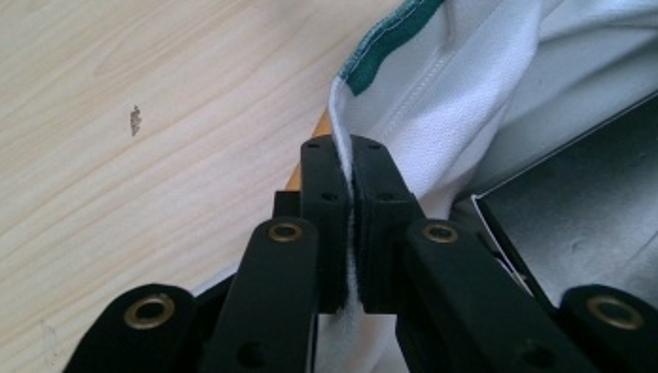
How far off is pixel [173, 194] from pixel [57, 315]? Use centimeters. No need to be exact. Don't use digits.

Eight centimetres.

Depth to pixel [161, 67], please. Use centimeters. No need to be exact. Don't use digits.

Twenty-one centimetres.

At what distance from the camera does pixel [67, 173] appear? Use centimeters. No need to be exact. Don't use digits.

Twenty centimetres.

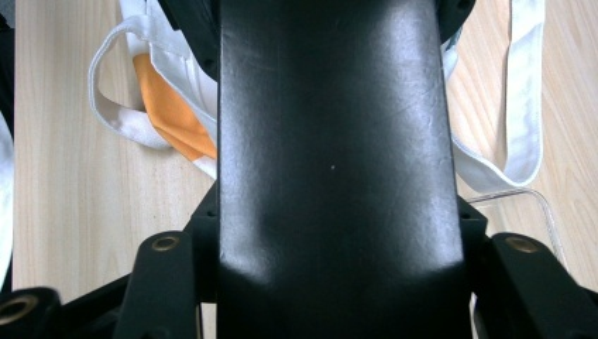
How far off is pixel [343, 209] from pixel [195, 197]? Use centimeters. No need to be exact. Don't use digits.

Eighteen centimetres.

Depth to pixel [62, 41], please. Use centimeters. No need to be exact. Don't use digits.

Twenty-five centimetres.

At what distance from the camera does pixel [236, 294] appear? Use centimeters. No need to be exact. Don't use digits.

Six centimetres.

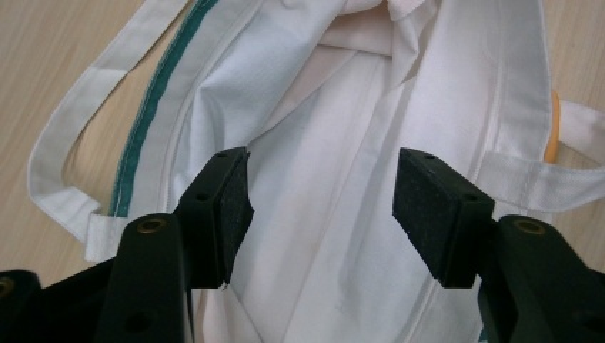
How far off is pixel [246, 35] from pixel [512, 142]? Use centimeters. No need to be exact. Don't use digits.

Sixteen centimetres.

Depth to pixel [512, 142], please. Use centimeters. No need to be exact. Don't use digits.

Sixteen centimetres.

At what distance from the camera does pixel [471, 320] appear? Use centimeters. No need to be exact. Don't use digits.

Fifteen centimetres.

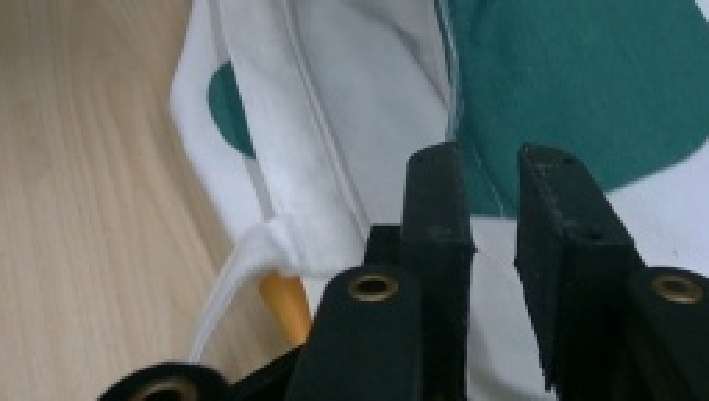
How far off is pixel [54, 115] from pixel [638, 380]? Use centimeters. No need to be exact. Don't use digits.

Twenty-five centimetres.

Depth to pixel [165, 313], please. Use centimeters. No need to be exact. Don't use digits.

Twenty-two centimetres.

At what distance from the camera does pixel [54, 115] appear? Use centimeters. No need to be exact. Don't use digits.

Twenty-six centimetres.

